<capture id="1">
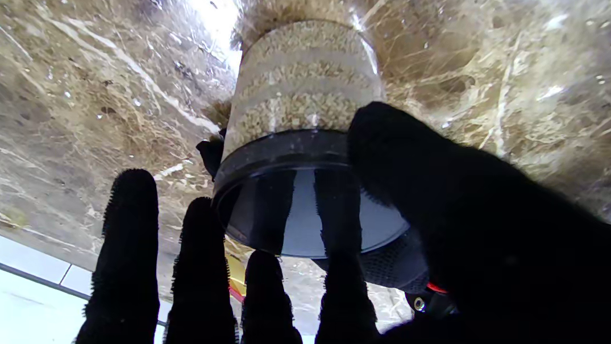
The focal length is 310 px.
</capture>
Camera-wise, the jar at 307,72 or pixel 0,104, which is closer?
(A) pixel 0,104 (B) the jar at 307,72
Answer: (B)
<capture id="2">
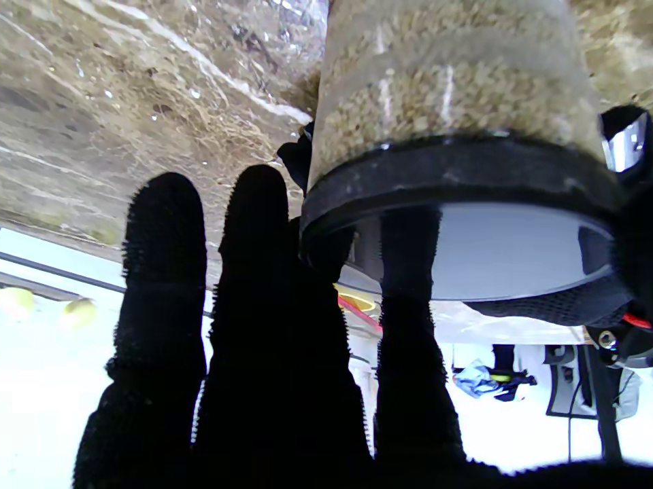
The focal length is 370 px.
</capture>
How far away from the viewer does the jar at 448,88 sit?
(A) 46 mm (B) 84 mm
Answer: (B)
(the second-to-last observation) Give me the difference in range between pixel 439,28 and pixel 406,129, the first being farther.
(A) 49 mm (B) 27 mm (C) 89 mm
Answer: (C)
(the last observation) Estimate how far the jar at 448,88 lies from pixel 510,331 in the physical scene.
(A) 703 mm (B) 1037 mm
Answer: (A)
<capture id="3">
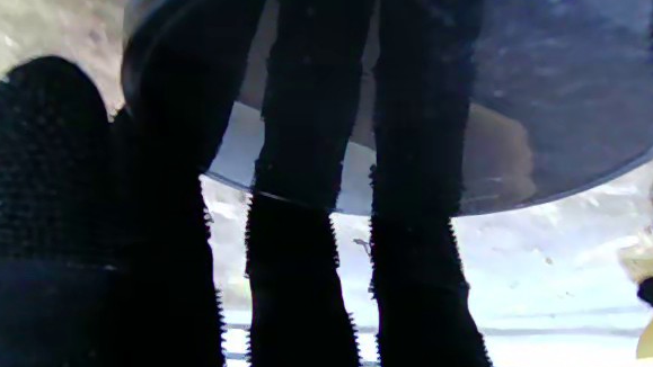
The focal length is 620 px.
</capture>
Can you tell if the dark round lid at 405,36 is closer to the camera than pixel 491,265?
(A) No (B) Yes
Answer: (B)
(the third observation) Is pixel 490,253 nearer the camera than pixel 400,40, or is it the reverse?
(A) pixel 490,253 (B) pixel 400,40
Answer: (B)
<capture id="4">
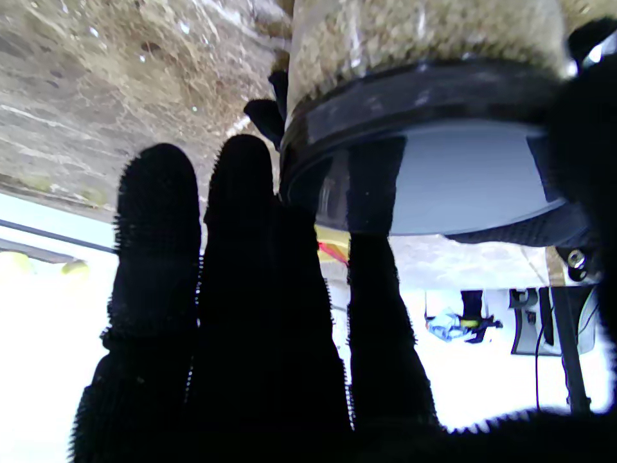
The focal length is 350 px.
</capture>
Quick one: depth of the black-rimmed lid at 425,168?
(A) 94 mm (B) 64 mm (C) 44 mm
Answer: (A)
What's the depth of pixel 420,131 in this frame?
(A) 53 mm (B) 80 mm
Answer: (B)
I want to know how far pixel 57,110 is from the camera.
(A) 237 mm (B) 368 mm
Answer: (A)
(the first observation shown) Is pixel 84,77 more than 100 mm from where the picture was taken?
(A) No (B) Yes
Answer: (B)
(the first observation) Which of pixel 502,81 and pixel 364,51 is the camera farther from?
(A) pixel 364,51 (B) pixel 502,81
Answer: (B)
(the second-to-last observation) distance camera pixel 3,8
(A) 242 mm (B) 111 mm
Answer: (B)
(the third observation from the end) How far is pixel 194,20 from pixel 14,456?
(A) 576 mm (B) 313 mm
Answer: (A)
